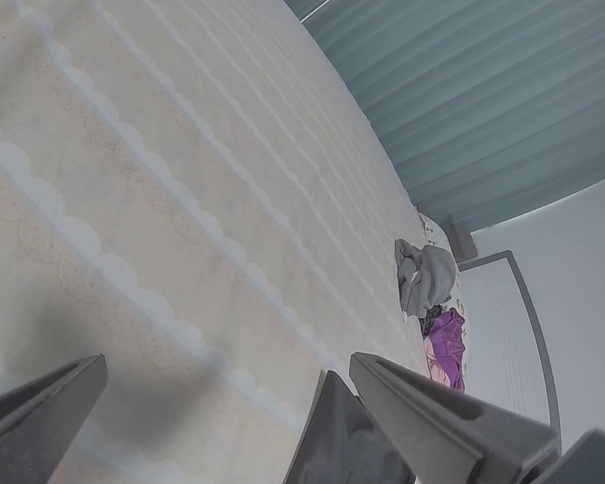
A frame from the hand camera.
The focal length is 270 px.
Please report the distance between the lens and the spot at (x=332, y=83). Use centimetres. 82.5
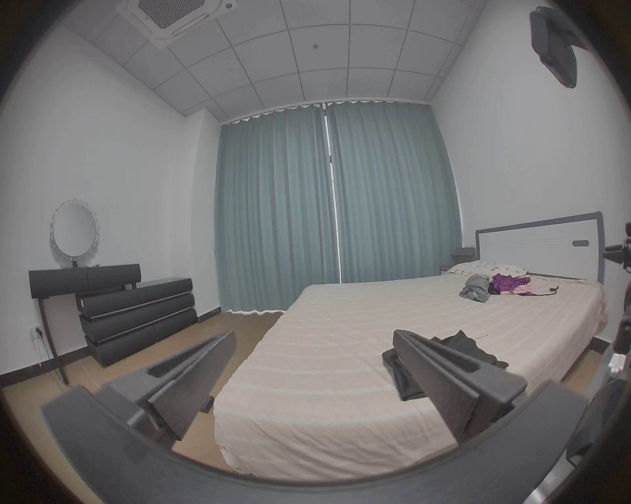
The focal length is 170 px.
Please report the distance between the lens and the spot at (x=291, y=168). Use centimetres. 202.3
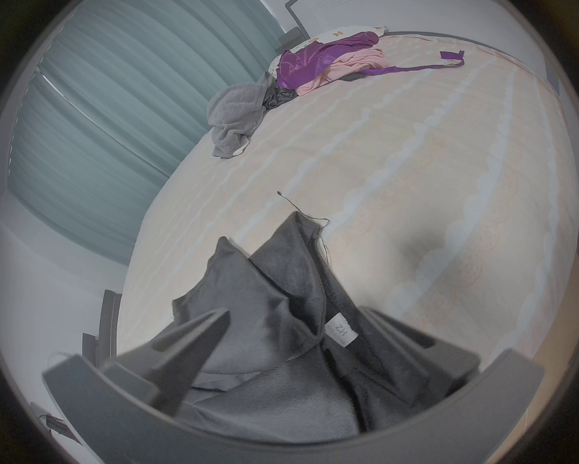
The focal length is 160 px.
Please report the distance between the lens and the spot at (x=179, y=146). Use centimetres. 111.9
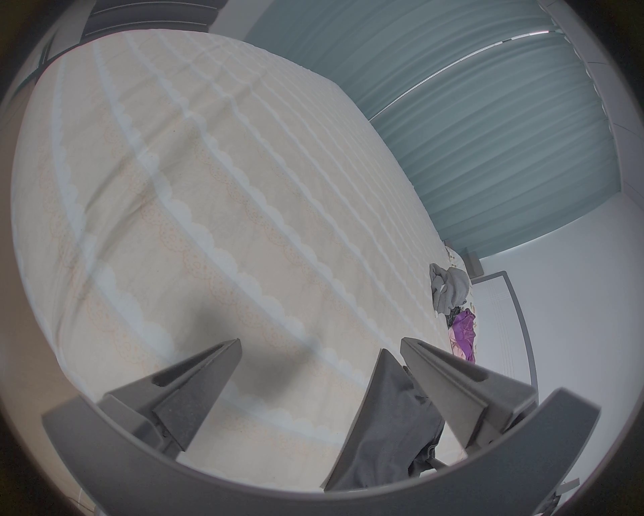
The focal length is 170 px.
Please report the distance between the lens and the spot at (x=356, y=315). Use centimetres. 22.3
